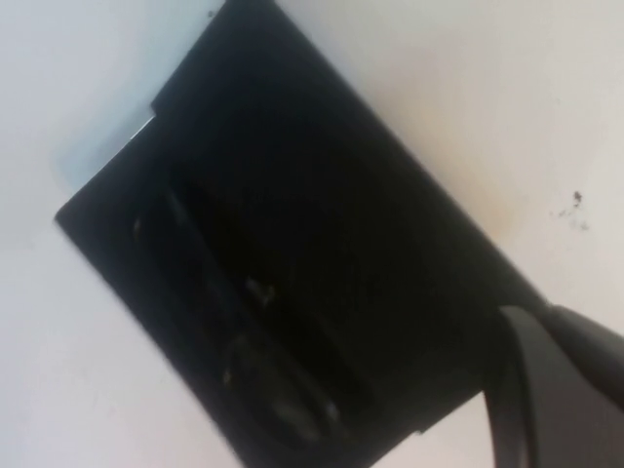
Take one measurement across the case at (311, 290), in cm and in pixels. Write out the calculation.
True span ≈ 16.8 cm
Edges: (155, 117), (432, 424)
Span in pixels = √((432 − 155)² + (424 − 117)²) = 413 px
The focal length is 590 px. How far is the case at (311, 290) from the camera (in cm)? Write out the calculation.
Depth = focal length × true span ÷ span in pixels = 590 × 16.8 ÷ 413 = 24.0 cm
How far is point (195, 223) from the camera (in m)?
0.250
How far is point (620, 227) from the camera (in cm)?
23.6
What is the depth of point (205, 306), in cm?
24.8
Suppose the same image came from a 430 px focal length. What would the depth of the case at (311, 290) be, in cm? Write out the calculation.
Depth = focal length × true span ÷ span in pixels = 430 × 16.8 ÷ 413 = 17.5 cm
